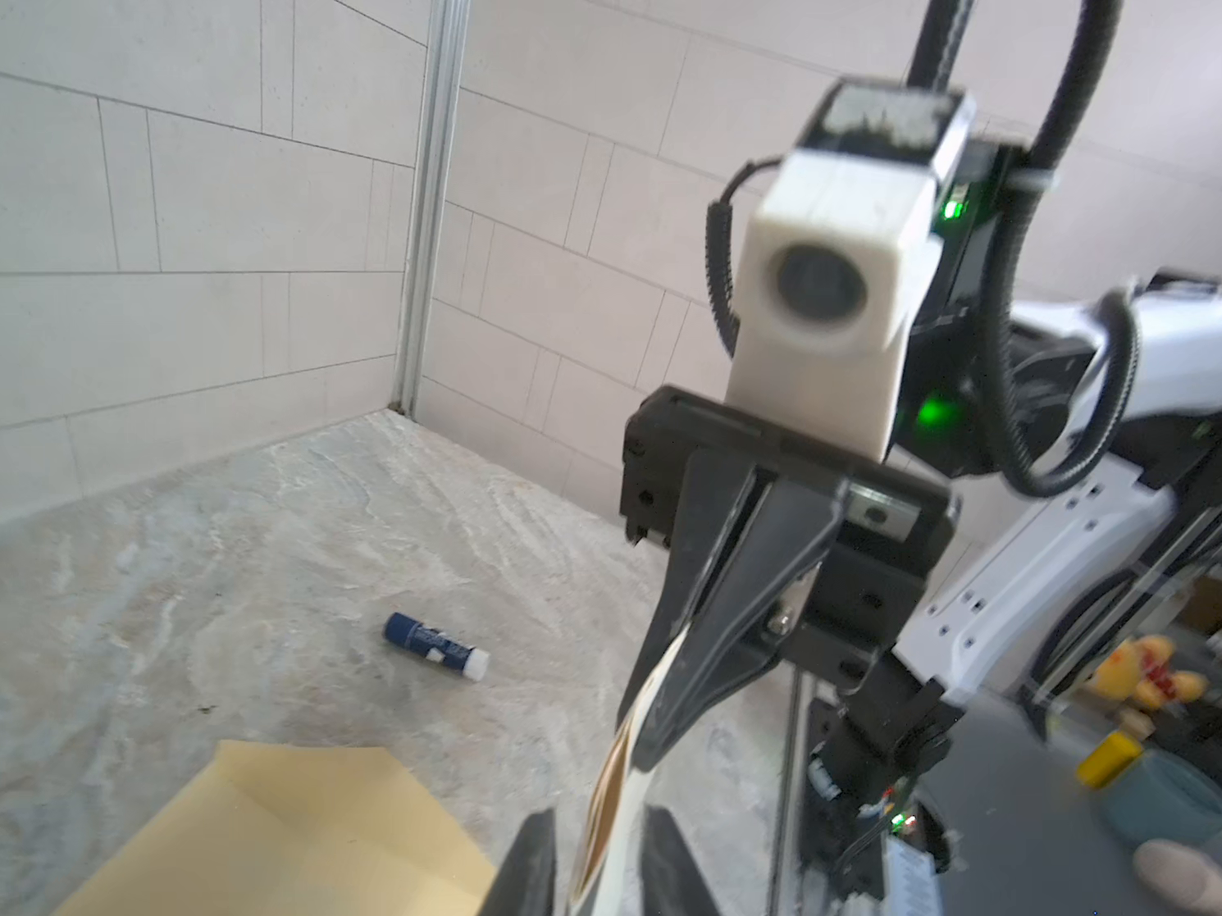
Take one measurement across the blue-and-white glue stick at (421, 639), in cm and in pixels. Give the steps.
Physical size ≈ 9.9 cm
Endpoints: (386, 624), (486, 668)
Size in pixels = √((486 - 386)² + (668 - 624)²) = 109 px
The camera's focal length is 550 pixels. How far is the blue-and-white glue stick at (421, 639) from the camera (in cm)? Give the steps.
Distance = focal length × physical size / size in pixels = 550 × 9.9 / 109 = 50.0 cm
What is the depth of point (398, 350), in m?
0.904
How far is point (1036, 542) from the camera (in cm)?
41.5
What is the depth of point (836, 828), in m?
0.475
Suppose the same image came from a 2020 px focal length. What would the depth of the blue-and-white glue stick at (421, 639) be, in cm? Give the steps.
Distance = focal length × physical size / size in pixels = 2020 × 9.9 / 109 = 183.5 cm
